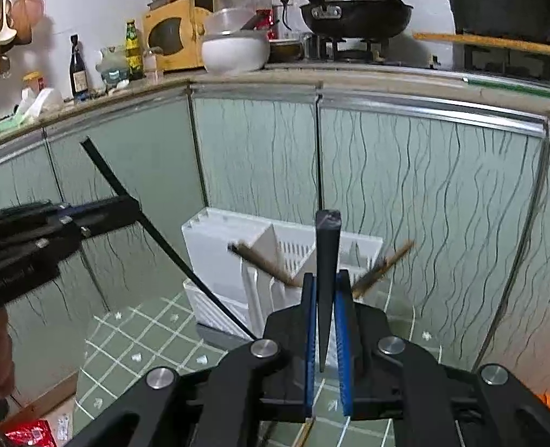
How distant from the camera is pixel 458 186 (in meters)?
0.53

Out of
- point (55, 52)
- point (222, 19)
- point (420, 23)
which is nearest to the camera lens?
point (222, 19)

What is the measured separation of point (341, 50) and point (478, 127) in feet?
1.81

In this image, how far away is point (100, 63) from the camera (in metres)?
1.10

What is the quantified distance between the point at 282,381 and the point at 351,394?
17 millimetres

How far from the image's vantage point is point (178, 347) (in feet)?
1.56

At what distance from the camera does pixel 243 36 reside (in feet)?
2.42

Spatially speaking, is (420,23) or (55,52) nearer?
(420,23)

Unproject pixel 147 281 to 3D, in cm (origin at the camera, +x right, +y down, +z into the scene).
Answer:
(-40.7, 18.6, 99.4)

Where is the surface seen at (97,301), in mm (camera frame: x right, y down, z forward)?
(-525, 230, 860)

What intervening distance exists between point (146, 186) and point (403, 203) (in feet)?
2.26

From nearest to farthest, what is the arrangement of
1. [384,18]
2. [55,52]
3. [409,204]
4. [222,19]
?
[409,204] < [384,18] < [222,19] < [55,52]

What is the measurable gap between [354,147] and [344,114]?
0.07 metres

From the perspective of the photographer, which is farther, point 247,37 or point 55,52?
point 55,52

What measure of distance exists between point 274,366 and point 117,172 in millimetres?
874

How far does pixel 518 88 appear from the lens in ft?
1.40

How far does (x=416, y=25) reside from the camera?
896 millimetres

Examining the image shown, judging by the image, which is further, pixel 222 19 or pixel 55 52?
pixel 55 52

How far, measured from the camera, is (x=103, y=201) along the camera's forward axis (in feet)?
0.63

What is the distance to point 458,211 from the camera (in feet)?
1.79

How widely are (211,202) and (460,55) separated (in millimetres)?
863

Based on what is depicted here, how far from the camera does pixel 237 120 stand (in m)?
0.83

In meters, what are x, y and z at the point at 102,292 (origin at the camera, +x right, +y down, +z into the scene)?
(-0.508, 0.204, 0.870)
